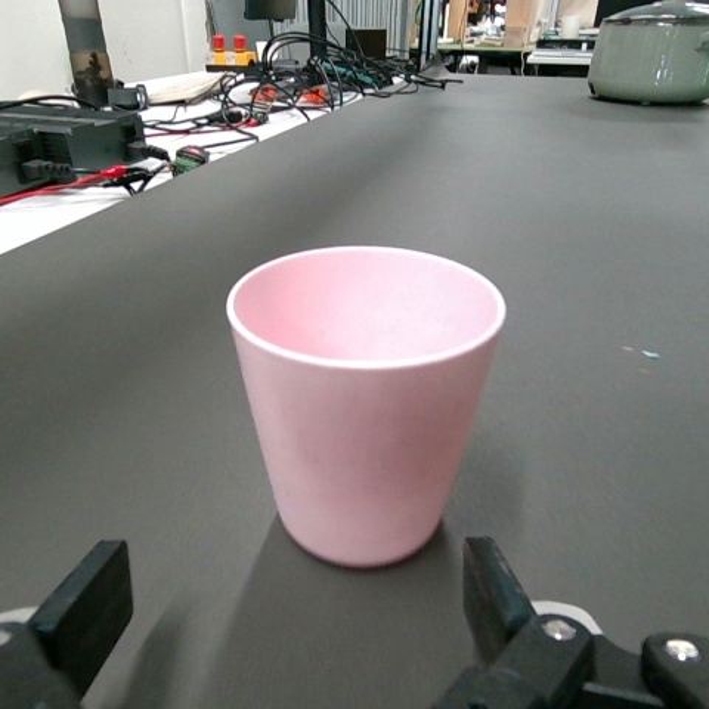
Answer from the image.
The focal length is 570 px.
What's the grasp width for the pink cup near x=365, y=343?
1) 4 cm
2) 6 cm
Answer:
2)
Identify the one closer to the camera: the pot near x=660, y=52 or the pink cup near x=365, y=343.
1) the pink cup
2) the pot
Answer:
1)
Need the pink cup near x=365, y=343's length.
1) 10 cm
2) 5 cm
3) 3 cm
4) 17 cm
Answer:
1)
